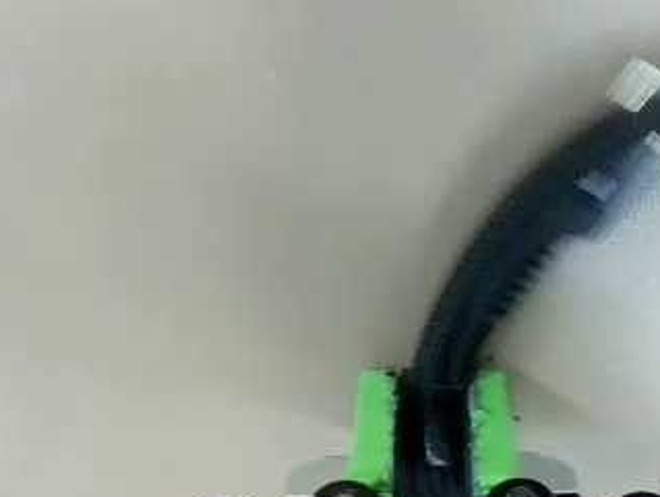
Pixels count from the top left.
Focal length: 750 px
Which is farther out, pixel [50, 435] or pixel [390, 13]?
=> pixel [50, 435]
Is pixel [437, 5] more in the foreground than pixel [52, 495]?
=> yep
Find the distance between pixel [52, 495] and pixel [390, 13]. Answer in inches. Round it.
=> 6 inches
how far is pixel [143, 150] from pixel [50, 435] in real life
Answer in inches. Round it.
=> 3 inches
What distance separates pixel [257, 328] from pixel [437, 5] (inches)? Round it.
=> 3 inches
